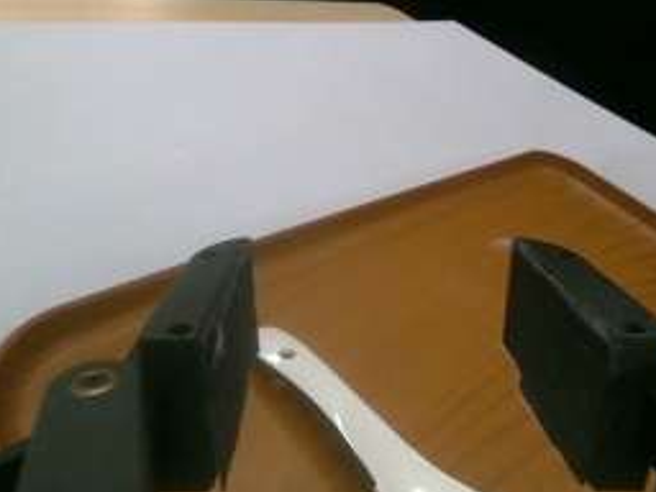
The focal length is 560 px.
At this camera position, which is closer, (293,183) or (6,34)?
(293,183)

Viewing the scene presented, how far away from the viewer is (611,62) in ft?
3.574

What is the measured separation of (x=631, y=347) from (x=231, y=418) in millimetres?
57

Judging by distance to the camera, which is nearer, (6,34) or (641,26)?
(6,34)

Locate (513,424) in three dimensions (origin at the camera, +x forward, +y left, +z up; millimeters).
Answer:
(202, -68, -65)

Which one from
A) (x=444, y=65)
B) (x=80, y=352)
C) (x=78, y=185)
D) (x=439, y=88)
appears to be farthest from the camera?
(x=444, y=65)

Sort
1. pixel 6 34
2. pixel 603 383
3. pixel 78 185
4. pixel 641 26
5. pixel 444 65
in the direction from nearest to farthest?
pixel 603 383 < pixel 78 185 < pixel 6 34 < pixel 444 65 < pixel 641 26

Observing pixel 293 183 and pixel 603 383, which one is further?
pixel 293 183

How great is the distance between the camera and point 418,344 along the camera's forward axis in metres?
0.219

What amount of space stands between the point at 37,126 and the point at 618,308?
0.264m

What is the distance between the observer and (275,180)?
285mm

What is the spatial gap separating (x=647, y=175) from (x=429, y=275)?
0.293m

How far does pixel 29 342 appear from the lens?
0.537 ft

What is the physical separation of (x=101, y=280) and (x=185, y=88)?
168mm

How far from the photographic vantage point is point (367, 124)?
0.367 m

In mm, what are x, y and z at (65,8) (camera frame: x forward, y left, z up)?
(414, 196, 177)

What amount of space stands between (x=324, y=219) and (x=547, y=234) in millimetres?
145

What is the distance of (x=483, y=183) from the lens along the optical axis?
13.49 inches

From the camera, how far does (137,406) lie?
2.56 inches

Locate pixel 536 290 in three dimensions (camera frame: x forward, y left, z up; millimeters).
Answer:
(89, -33, -7)

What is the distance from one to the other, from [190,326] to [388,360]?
0.144m

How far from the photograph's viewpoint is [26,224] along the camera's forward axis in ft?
0.698

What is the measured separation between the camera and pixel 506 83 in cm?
52.6
